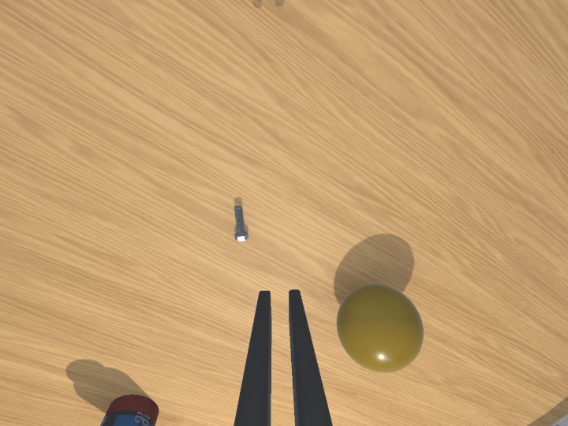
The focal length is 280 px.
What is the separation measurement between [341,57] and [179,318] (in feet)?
0.797

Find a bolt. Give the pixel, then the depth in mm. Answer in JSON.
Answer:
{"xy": [240, 225], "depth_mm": 214}

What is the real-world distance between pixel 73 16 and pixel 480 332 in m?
0.420

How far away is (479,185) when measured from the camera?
0.744 feet

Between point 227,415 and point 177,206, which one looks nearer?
point 177,206

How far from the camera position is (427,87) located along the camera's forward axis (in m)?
0.194

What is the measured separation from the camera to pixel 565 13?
0.601 ft

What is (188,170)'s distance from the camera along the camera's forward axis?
0.202 metres

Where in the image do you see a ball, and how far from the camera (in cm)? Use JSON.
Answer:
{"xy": [379, 328], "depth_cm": 20.1}

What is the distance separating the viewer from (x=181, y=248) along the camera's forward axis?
0.740ft

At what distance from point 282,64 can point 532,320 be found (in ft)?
1.141

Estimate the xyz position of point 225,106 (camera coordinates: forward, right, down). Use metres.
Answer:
(0.187, -0.039, -0.070)

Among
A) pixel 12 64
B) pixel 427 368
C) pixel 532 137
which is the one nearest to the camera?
pixel 12 64

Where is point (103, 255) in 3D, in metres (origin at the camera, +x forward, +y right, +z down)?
(0.222, -0.141, 0.033)

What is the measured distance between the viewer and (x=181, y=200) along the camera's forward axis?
21.0 cm

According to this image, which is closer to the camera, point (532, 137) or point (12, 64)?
point (12, 64)

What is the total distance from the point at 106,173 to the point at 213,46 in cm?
11.3

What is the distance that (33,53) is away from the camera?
167 mm

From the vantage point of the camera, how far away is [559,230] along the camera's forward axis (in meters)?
0.251
